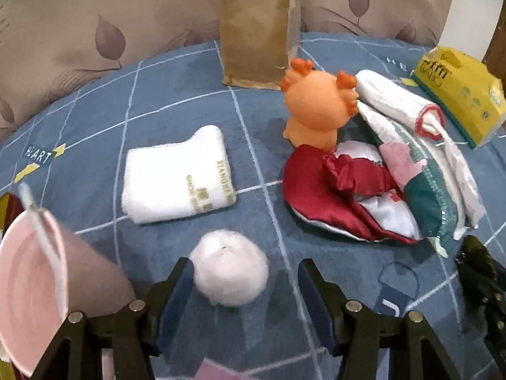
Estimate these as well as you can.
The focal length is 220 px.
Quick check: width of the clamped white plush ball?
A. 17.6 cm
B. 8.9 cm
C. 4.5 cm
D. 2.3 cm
C
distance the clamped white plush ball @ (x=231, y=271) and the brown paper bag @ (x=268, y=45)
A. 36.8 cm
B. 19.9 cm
B
